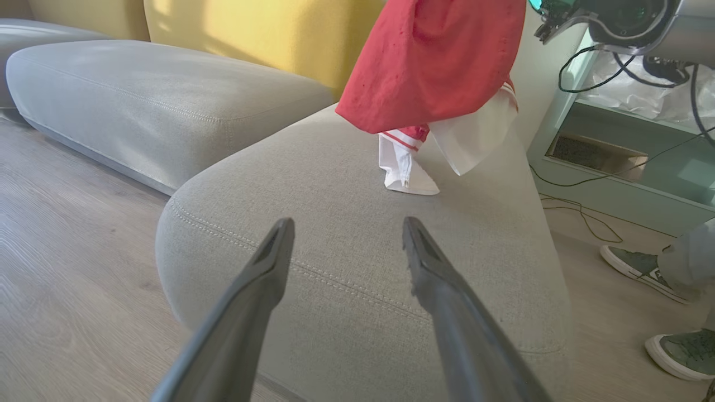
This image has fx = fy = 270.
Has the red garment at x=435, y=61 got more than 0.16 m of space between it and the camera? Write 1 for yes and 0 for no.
1
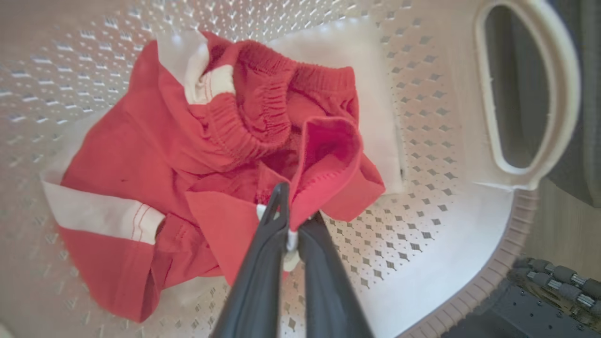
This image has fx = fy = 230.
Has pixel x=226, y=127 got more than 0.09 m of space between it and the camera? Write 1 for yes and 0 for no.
1
